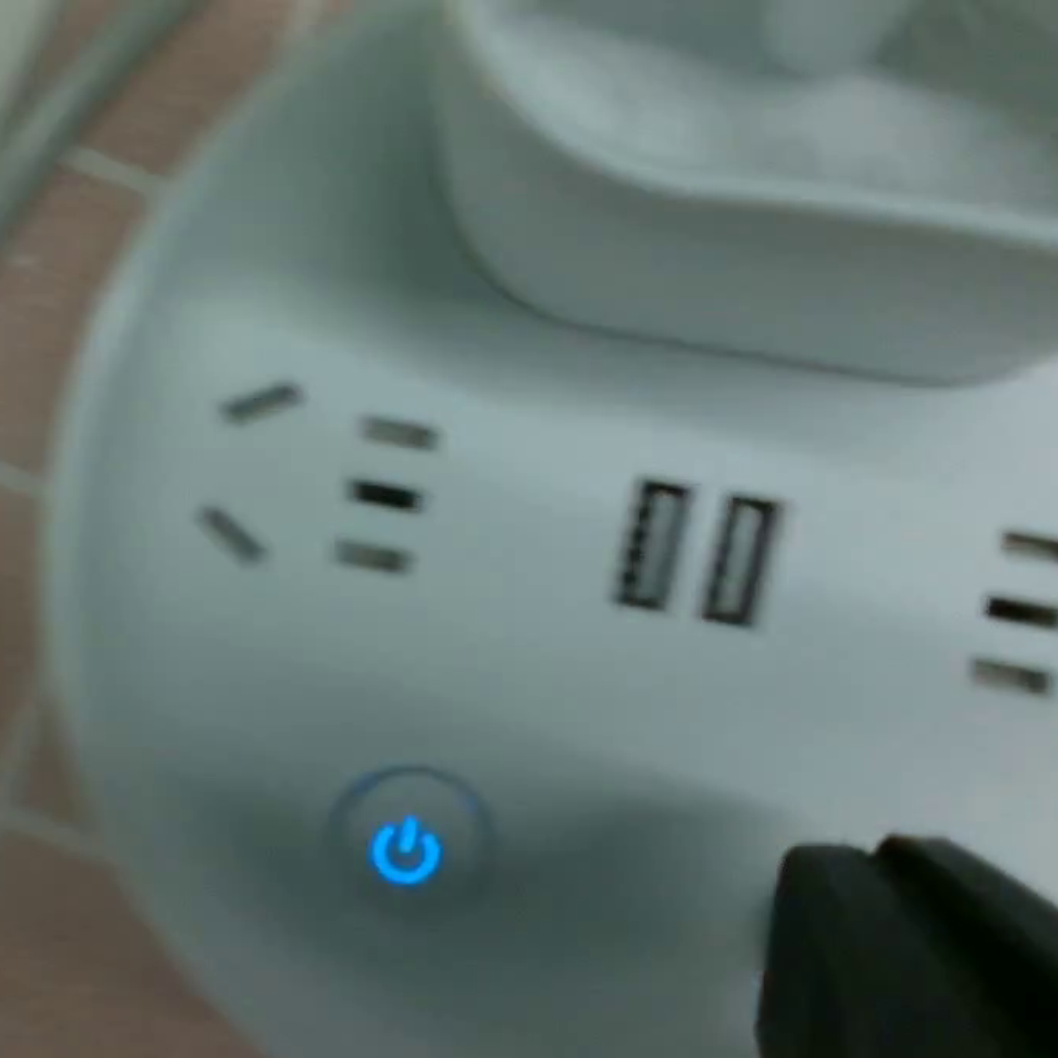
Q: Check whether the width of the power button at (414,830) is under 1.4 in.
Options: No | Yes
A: Yes
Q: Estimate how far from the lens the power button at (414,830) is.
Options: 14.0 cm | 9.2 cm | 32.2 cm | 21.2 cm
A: 14.0 cm
